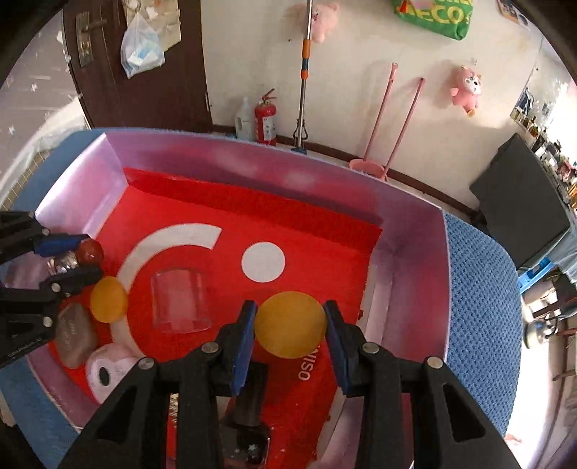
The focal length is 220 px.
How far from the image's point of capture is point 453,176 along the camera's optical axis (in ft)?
3.419

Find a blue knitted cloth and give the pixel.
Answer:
(480, 288)

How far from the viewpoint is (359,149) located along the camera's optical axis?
1196 millimetres

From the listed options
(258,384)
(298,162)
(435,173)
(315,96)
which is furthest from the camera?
(435,173)

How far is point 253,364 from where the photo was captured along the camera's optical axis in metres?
0.117

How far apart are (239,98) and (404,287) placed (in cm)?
142.4

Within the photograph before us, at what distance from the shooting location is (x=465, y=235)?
20.2 centimetres

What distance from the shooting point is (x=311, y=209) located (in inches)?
6.15

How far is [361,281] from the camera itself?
0.158 metres

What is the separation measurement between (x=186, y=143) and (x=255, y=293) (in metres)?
0.126

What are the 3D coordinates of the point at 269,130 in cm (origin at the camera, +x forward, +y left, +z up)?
(115.8, 11.7, 70.7)

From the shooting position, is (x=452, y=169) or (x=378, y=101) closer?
(x=378, y=101)

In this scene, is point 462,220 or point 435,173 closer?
point 462,220

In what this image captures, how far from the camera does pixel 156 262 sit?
0.160 meters

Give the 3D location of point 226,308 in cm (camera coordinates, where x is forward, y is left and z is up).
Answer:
(14.9, 4.4, -4.1)

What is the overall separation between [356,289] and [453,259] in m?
0.125

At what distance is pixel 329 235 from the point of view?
0.167m

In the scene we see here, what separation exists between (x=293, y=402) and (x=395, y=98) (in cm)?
123.3
